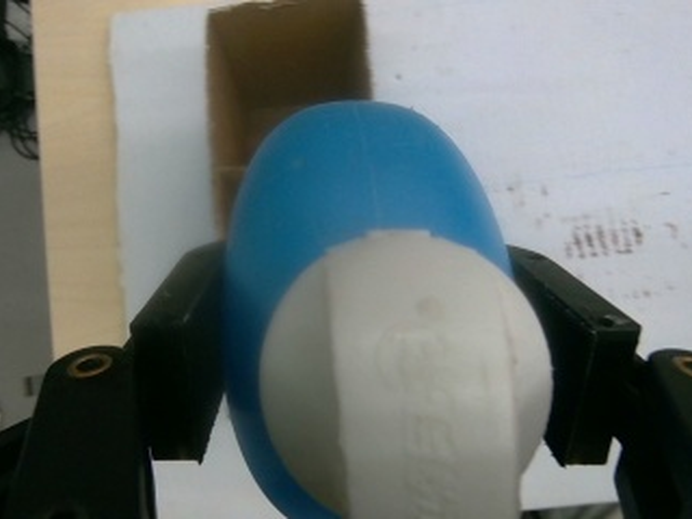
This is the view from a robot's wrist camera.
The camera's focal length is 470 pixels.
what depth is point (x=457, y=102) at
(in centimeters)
Around 45.0 cm.
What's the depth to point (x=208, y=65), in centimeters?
Around 27.1 cm.
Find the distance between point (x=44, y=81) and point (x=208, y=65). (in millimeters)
Around 299 mm.
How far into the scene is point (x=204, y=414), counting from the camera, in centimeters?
Around 8.1 cm.
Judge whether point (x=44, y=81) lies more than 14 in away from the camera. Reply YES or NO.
YES.
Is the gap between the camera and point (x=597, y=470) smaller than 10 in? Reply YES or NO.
NO.
